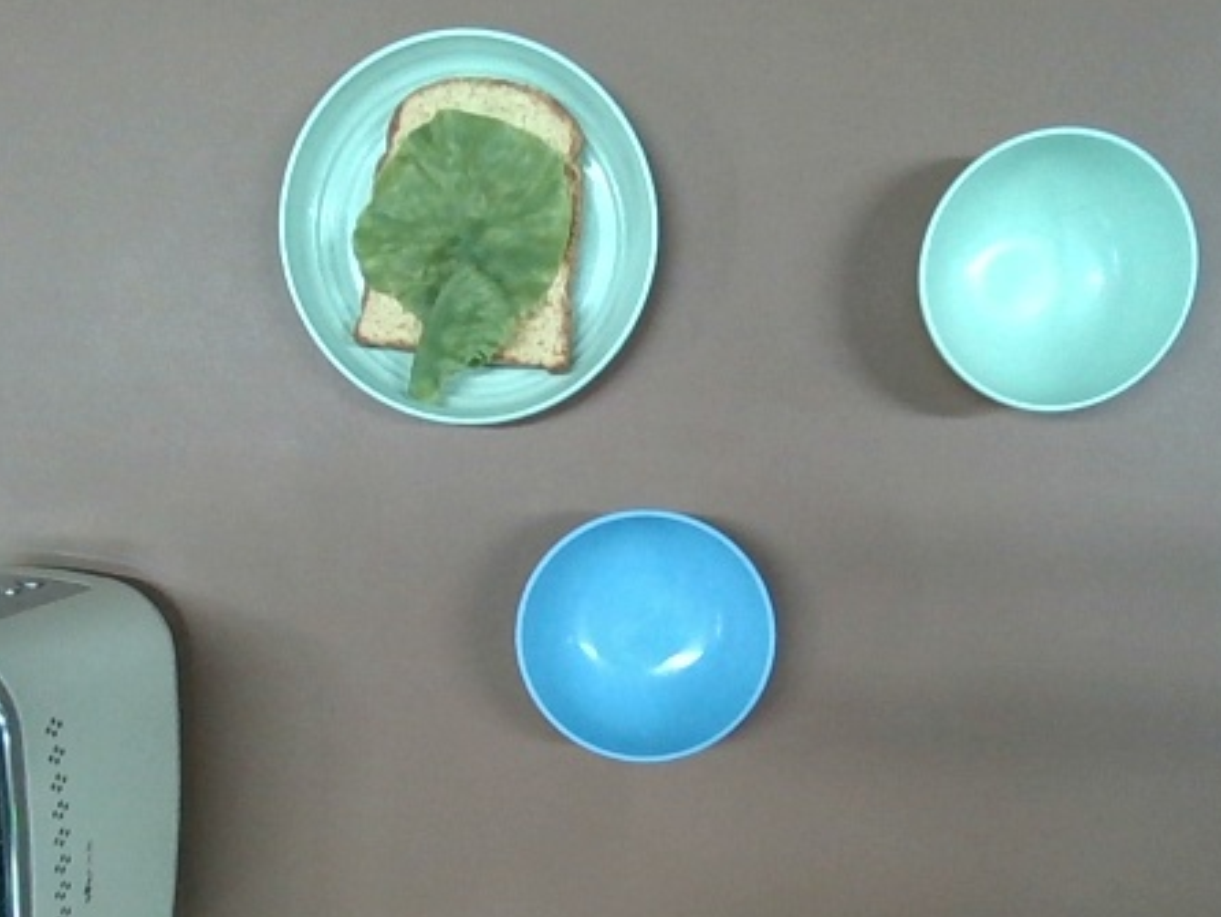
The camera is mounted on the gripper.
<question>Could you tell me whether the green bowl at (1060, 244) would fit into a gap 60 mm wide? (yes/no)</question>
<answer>no</answer>
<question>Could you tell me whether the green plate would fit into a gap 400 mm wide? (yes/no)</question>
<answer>yes</answer>
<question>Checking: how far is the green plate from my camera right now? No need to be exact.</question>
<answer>approx. 564 mm</answer>
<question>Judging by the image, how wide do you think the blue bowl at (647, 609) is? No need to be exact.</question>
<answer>approx. 138 mm</answer>
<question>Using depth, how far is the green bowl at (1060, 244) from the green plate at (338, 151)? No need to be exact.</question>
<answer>approx. 387 mm</answer>
